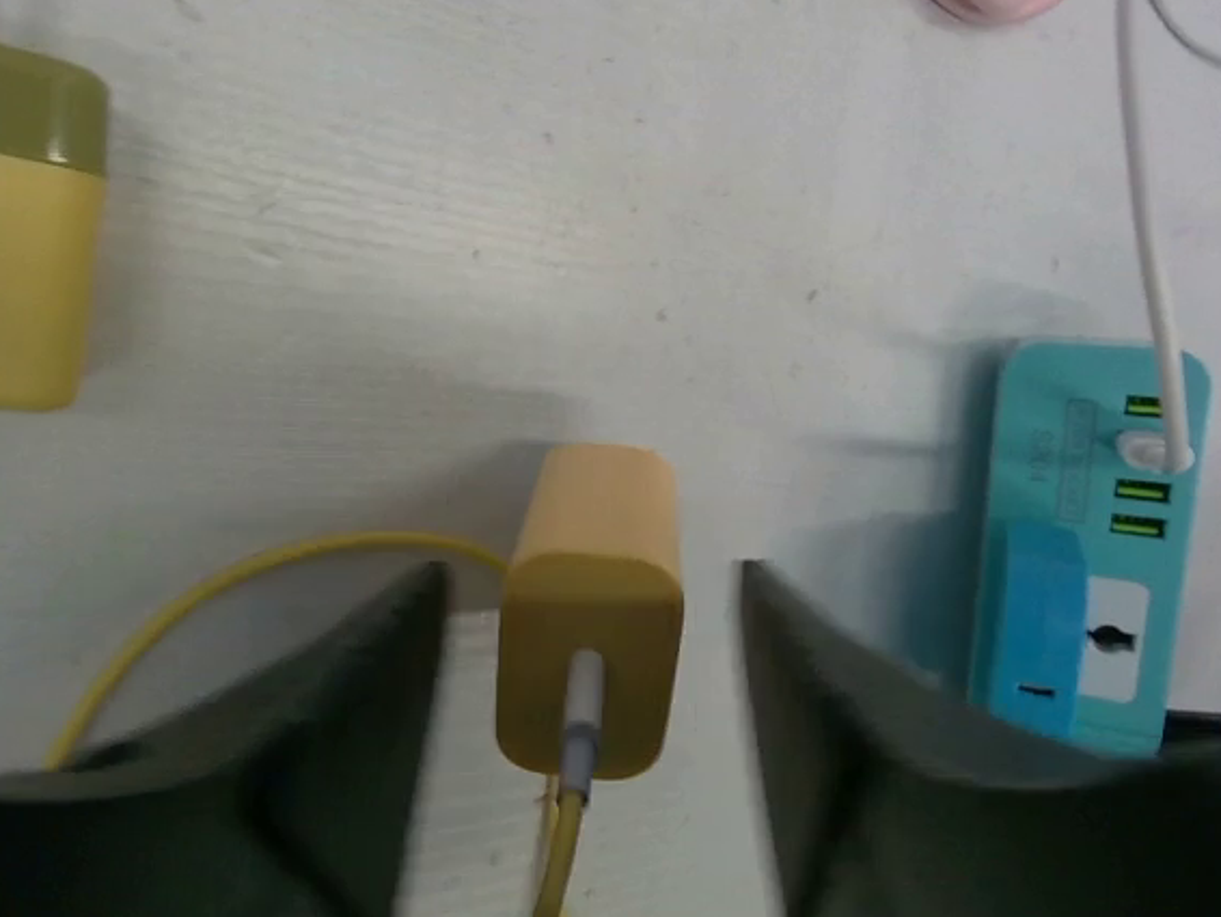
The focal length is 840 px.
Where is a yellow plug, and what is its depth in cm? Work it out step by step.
Pixel: (592, 583)
Endpoints: (504, 603), (683, 617)
Size in pixels = √((683 − 504)² + (617 − 603)²) = 180 px
Physical size ≈ 2.6 cm
Distance from the camera = focal length × physical size ÷ size in pixels = 840 × 2.6 ÷ 180 = 12.1 cm
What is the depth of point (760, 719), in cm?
12.5
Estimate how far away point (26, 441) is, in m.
0.126
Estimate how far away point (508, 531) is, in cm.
17.1
